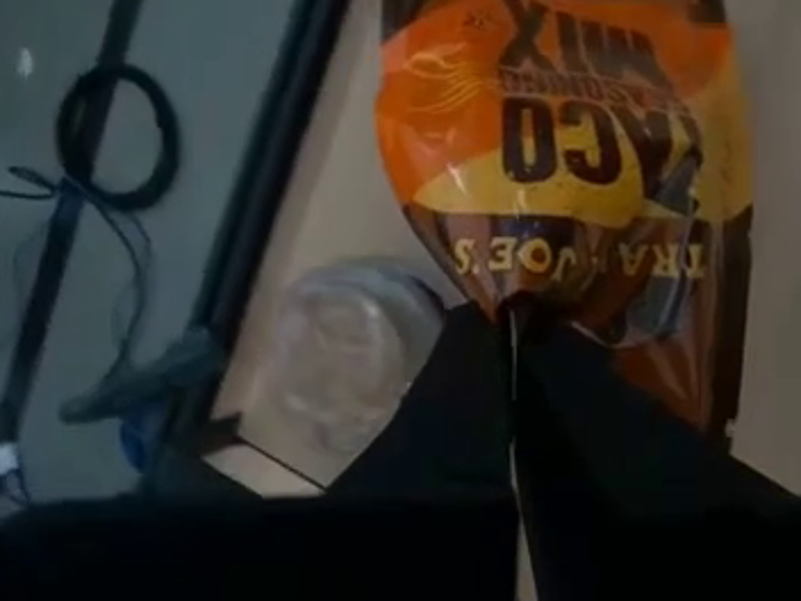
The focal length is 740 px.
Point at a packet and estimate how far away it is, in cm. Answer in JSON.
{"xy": [563, 121], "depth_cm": 10.7}
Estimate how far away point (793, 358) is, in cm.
29.4
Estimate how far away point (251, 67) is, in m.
1.334
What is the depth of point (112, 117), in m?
1.442
